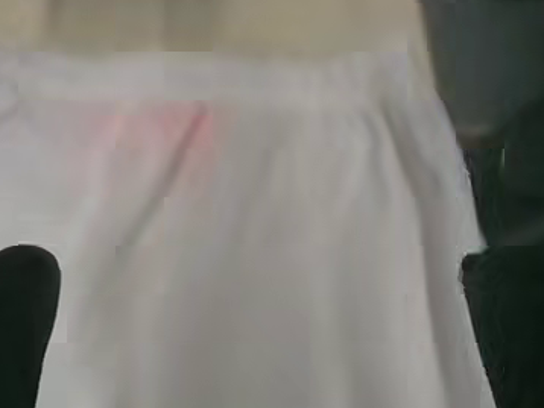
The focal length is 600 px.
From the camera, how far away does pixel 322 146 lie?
0.839 ft

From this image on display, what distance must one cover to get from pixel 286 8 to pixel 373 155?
99 millimetres

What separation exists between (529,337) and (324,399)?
0.130 metres

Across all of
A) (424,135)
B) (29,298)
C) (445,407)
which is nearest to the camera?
(29,298)

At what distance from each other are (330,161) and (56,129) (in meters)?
0.130

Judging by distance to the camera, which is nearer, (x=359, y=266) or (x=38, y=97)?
(x=359, y=266)

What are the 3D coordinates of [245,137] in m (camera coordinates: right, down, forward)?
(-0.012, -0.029, 0.263)

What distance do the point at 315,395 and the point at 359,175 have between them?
0.090 meters

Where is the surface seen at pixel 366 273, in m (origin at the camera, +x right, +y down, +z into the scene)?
(0.034, 0.026, 0.224)

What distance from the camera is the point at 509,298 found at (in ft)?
0.293

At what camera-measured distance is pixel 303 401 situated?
20.3 cm

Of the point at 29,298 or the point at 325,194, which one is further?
the point at 325,194

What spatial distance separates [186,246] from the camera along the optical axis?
239mm

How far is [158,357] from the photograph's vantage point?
216 mm

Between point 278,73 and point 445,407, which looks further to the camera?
point 278,73

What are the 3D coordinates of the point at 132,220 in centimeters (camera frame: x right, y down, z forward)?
(-5.8, 0.7, 24.7)

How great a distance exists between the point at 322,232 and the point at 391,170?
3.9 cm

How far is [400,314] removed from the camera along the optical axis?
21.5 cm

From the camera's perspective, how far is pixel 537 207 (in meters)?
0.401

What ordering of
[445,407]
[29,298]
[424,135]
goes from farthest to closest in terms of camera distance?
1. [424,135]
2. [445,407]
3. [29,298]

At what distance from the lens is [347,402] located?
0.201 meters

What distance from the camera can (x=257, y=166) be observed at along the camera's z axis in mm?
254

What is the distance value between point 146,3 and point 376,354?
219mm
